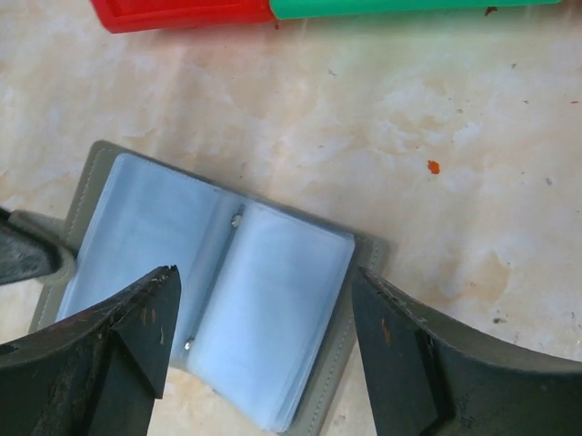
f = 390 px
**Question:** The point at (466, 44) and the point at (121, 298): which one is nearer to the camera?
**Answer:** the point at (121, 298)

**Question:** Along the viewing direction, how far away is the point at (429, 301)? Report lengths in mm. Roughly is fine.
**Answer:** 176mm

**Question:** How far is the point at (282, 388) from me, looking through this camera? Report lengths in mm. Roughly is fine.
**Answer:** 180mm

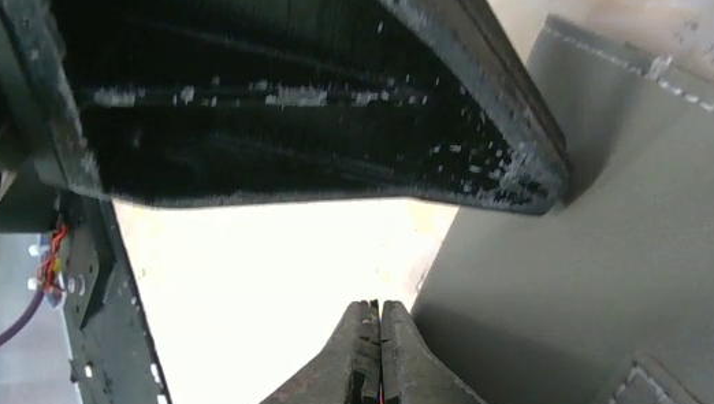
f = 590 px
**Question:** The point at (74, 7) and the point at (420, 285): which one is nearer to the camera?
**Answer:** the point at (74, 7)

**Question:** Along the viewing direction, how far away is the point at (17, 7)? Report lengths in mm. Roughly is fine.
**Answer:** 70mm

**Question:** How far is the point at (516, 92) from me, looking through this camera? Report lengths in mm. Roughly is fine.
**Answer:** 93mm

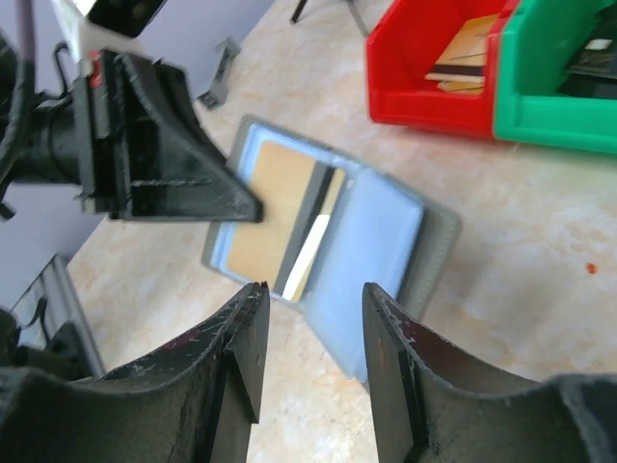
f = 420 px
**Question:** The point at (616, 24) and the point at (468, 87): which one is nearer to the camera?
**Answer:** the point at (616, 24)

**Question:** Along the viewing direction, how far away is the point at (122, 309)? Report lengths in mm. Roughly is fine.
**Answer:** 519mm

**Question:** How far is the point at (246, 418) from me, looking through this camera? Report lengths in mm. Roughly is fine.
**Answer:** 103mm

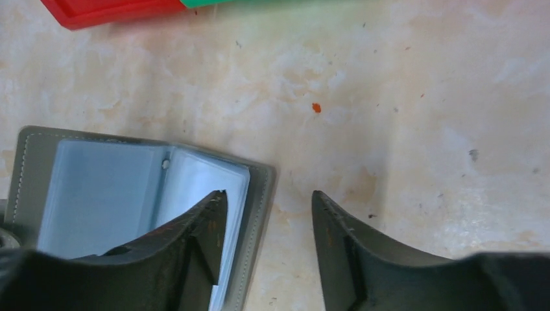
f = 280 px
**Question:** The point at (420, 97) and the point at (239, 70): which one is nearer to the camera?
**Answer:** the point at (420, 97)

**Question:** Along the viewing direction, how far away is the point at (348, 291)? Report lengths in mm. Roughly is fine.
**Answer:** 75mm

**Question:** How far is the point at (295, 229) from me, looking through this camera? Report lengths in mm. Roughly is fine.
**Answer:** 175mm

